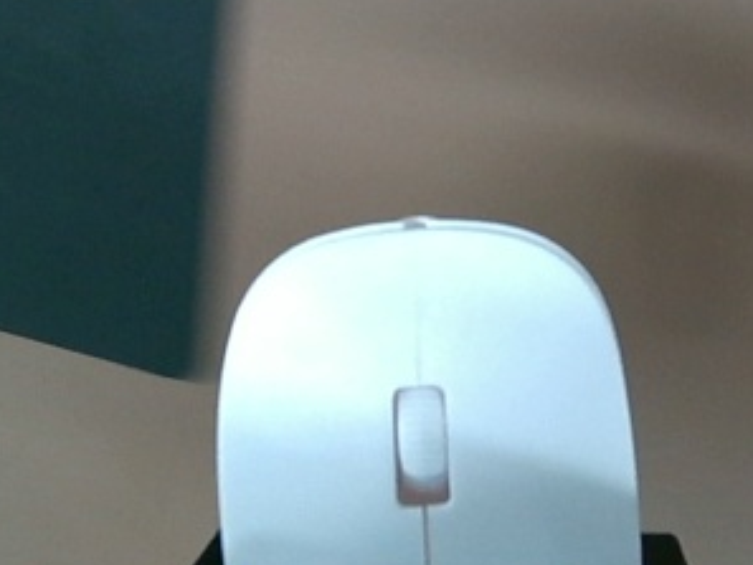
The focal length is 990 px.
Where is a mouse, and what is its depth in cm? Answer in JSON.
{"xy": [429, 497], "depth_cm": 13.8}
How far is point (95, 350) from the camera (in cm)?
37.2
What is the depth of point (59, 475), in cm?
39.9
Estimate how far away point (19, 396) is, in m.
0.388
